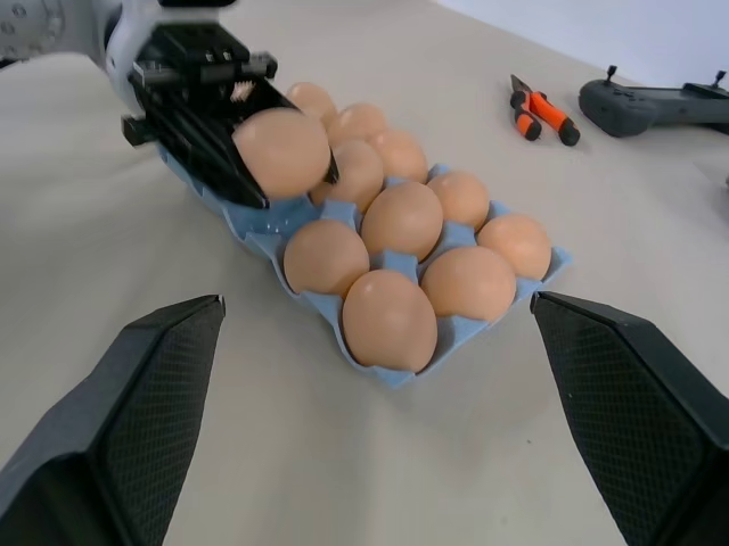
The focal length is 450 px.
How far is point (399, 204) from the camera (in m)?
0.238
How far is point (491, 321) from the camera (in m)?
0.210
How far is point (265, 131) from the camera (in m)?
0.209
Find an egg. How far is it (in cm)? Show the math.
Location: (388, 317)
Edge pixels: (341, 313), (436, 326)
Size in pixels = √((436 − 341)² + (326 − 313)²) = 96 px
Physical size ≈ 4.1 cm
Distance = focal length × physical size ÷ size in pixels = 450 × 4.1 ÷ 96 = 19.2 cm
